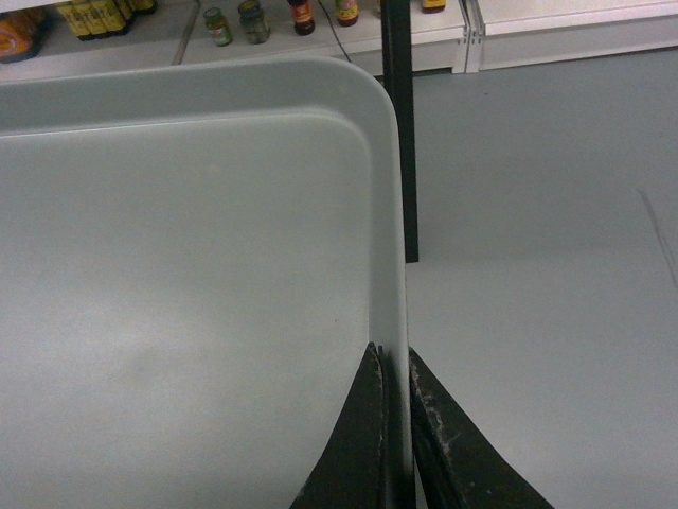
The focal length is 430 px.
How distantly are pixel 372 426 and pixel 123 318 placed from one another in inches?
3.15

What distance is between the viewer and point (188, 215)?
132 mm

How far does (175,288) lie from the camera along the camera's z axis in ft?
0.39

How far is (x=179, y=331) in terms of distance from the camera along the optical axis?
4.43 inches

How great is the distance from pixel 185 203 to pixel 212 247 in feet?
0.07

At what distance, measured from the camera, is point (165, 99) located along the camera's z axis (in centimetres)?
14.3

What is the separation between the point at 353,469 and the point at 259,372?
1.89 inches

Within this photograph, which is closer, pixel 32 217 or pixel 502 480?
pixel 502 480

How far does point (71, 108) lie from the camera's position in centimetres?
14.7

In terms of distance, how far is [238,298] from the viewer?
0.12 m

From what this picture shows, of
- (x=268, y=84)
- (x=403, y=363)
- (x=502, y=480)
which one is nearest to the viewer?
(x=502, y=480)

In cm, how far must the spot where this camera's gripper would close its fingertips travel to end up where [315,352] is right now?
1.8

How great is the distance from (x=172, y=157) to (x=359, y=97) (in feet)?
0.22

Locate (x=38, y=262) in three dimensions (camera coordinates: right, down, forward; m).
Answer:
(-0.093, 0.000, 0.127)

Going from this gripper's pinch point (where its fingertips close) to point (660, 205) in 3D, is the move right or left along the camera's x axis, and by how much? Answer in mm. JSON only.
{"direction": "right", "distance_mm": 779}

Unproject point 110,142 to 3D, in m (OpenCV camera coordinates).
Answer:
(-0.083, -0.042, 0.148)

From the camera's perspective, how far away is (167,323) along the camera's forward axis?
0.11 meters

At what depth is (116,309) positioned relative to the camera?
117 millimetres

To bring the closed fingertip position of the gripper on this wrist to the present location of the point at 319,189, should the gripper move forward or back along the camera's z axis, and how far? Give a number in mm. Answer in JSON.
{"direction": "forward", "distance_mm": 30}

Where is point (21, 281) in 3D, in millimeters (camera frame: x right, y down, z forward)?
(-96, 6, 125)

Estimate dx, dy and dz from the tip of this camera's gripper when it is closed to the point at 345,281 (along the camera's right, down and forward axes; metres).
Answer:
(-0.009, -0.017, 0.015)

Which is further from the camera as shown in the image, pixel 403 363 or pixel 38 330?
pixel 38 330

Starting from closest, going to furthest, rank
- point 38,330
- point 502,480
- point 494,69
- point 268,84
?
point 502,480 → point 38,330 → point 268,84 → point 494,69

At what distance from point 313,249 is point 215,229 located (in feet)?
0.10

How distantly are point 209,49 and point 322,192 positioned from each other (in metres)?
1.49

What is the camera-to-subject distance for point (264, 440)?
9.7cm

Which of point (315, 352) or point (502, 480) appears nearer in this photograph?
point (502, 480)
